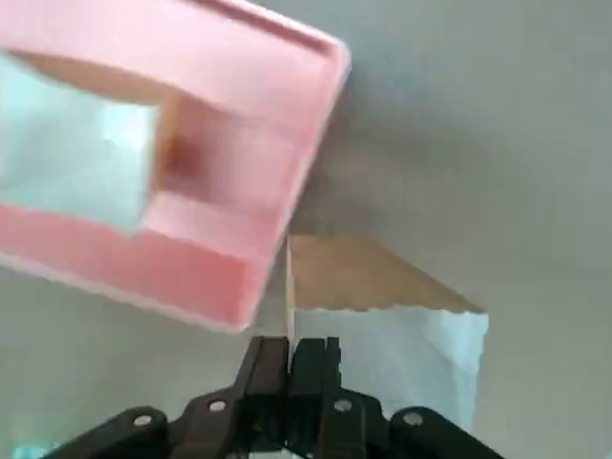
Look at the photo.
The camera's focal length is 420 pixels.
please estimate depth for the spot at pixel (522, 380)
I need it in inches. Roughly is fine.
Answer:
approximately 19 in
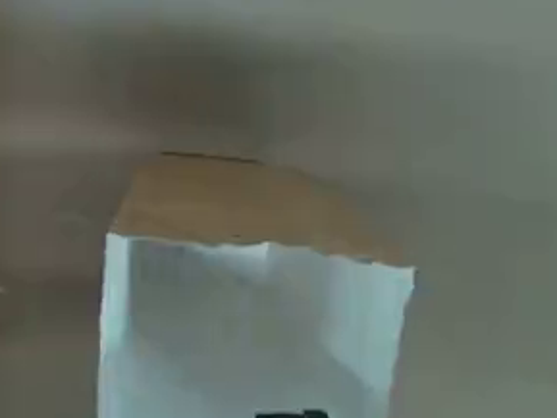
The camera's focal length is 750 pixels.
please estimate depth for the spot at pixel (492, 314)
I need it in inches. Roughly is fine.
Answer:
approximately 12 in
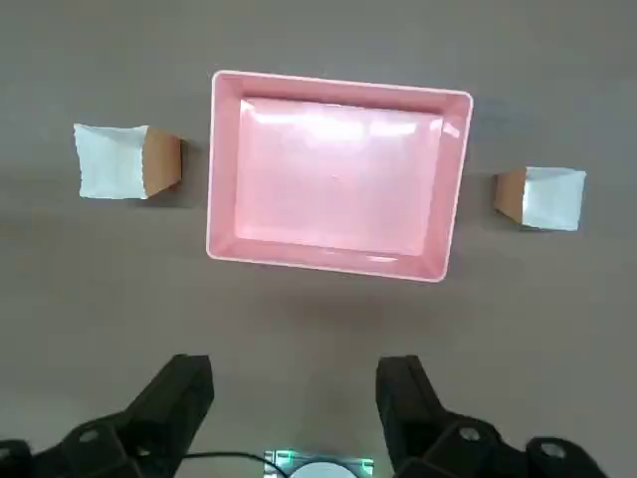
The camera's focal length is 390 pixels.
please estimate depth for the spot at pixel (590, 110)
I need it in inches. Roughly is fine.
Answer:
approximately 21 in
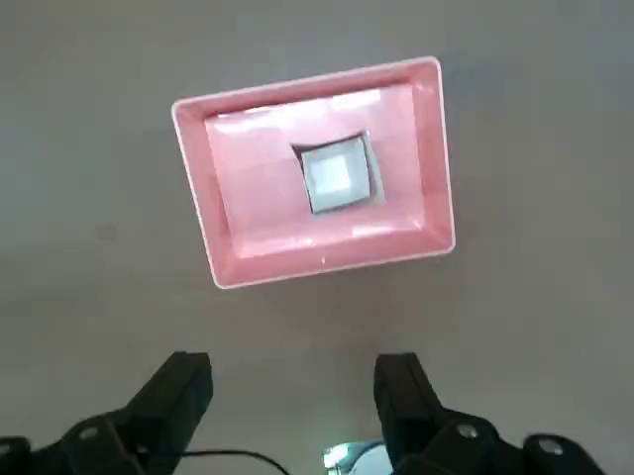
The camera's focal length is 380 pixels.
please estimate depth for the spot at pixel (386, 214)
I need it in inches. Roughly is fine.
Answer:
approximately 23 in
